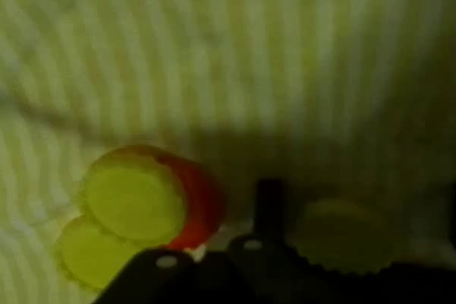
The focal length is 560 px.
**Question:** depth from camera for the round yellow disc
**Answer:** 0.162 m.

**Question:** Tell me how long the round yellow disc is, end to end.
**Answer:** 0.034 m.

